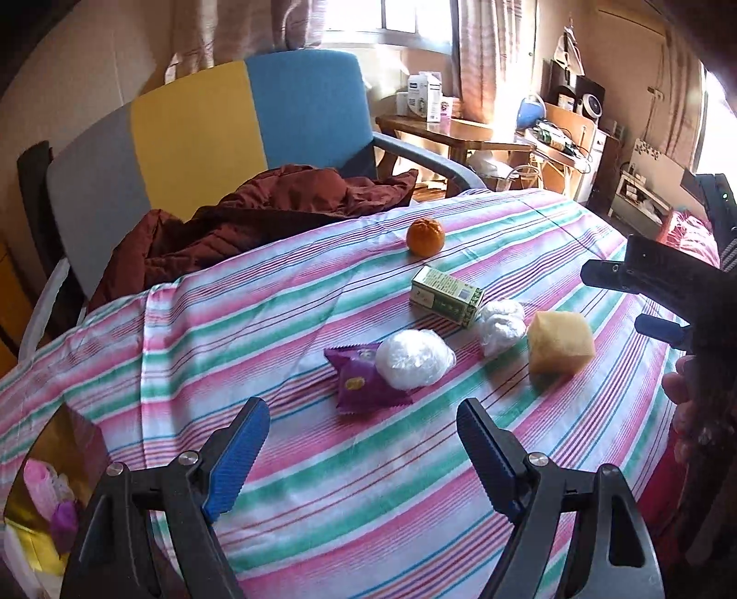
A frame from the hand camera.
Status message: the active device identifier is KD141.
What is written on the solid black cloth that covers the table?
The cloth covering the table is not solid black; it has pink, green, white and blue stripes.

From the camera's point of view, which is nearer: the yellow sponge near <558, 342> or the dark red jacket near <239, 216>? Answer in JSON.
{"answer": "yellow sponge"}

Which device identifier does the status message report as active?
The status message reports KD141 as the active device identifier.

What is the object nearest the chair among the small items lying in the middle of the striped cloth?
An orange citrus fruit

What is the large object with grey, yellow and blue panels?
It is a chair with a multicoloured backrest.

